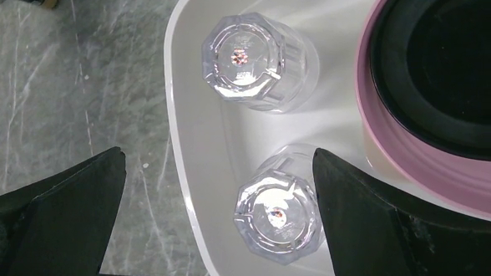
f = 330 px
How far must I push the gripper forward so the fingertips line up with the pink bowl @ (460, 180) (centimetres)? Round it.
~3 centimeters
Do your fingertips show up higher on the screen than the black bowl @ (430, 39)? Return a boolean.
False
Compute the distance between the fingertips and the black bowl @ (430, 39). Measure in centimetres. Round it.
~19 centimeters
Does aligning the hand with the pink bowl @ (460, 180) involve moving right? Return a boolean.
True
